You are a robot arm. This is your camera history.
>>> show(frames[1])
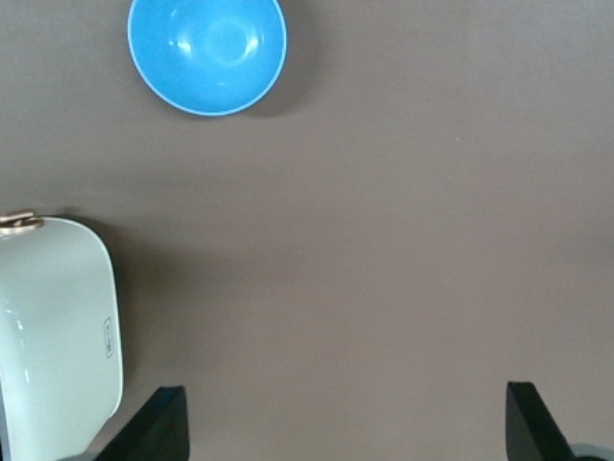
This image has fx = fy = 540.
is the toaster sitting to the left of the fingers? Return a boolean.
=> True
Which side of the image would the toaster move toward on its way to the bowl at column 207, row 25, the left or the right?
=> Right
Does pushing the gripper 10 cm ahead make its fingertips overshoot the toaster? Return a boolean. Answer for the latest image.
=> False
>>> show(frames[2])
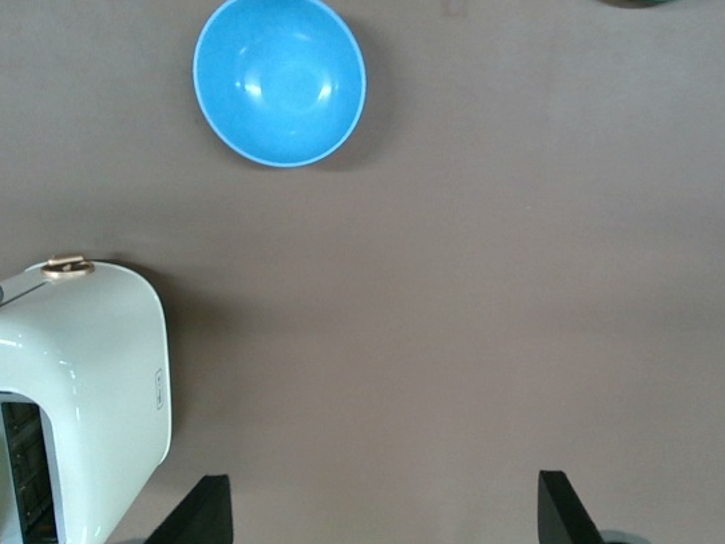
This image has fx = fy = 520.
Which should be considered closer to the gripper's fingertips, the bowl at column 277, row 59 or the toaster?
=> The toaster
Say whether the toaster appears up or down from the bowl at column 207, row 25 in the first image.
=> Down
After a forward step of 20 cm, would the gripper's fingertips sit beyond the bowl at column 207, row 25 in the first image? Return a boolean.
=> False
